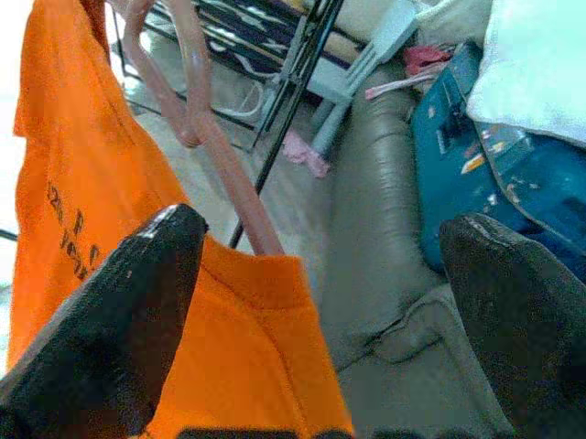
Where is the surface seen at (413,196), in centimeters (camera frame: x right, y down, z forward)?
(24.7, -4.3, 76.9)

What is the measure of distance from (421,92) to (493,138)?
58.9 cm

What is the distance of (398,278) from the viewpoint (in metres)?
0.62

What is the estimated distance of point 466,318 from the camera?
0.305ft

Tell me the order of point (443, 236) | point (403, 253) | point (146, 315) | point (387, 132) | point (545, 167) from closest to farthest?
point (146, 315) < point (443, 236) < point (545, 167) < point (403, 253) < point (387, 132)

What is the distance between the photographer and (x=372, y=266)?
70.5cm

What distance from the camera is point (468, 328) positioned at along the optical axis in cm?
9.2

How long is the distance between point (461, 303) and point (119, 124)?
0.15 metres

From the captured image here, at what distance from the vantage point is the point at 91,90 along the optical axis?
171 millimetres

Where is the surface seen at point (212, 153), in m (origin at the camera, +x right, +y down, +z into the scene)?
(-0.031, -0.025, 0.147)

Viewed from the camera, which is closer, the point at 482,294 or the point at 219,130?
the point at 482,294

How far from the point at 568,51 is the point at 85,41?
1.689ft

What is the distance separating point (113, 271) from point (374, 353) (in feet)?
2.10

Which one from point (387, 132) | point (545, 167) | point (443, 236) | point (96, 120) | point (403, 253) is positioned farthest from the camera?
point (387, 132)

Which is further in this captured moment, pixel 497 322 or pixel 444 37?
pixel 444 37

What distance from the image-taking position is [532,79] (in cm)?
45.5

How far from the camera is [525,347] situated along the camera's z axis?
70mm

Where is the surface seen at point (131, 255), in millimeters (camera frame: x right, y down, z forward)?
(-31, 7, 72)

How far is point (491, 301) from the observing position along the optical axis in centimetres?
8.0

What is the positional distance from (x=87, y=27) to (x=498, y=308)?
0.20 meters

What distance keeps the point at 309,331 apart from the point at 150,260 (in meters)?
0.07

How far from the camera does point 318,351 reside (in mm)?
125

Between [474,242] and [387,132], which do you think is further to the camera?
[387,132]
